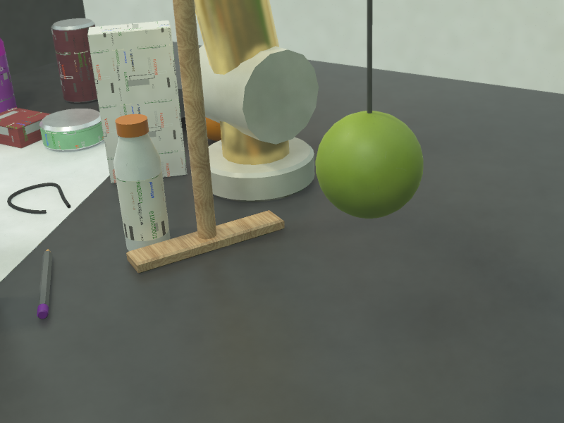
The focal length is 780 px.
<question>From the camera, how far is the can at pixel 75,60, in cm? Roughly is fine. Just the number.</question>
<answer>119</answer>
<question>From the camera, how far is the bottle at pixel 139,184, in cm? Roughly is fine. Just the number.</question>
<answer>74</answer>
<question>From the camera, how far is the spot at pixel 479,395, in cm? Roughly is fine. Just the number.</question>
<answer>56</answer>
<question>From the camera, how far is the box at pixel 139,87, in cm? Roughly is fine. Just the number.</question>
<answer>89</answer>
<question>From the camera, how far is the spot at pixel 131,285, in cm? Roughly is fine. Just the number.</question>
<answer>72</answer>
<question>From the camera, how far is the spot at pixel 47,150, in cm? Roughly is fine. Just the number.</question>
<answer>104</answer>
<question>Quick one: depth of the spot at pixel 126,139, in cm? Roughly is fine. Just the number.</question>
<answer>73</answer>
